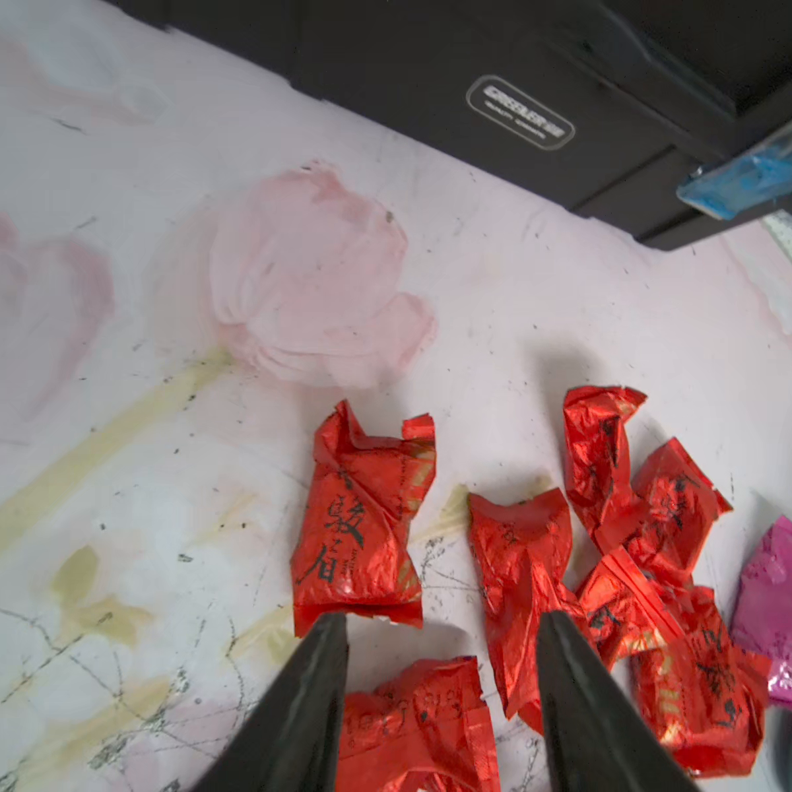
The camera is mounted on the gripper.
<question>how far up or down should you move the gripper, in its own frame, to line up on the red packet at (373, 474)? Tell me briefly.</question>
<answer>You'd move 0.026 m down.</answer>
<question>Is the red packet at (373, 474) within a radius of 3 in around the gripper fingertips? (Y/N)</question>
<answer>N.</answer>
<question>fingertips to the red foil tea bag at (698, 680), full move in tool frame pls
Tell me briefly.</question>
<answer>It's 0.150 m right, 0.174 m down and 0.096 m forward.</answer>
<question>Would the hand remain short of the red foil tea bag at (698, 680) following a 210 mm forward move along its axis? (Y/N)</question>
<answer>N.</answer>
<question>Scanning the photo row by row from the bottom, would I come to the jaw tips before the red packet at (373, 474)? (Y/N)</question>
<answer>Y.</answer>
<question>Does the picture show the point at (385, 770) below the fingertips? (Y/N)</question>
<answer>Y.</answer>
